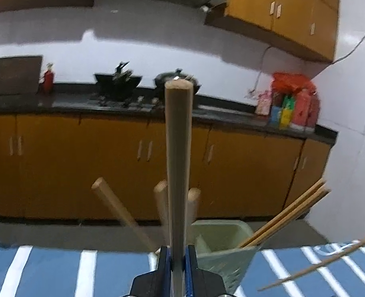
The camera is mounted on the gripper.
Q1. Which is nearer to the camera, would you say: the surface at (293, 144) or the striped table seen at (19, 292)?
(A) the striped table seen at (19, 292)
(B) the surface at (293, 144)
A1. (A)

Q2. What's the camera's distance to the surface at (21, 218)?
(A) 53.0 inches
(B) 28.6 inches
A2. (A)

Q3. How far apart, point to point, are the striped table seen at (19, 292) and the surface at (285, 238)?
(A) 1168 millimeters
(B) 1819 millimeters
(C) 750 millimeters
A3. (B)

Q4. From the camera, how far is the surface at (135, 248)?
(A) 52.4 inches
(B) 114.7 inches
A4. (A)

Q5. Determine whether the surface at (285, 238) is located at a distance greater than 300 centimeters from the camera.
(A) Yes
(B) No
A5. (B)

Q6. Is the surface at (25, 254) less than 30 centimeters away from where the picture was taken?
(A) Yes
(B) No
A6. (B)

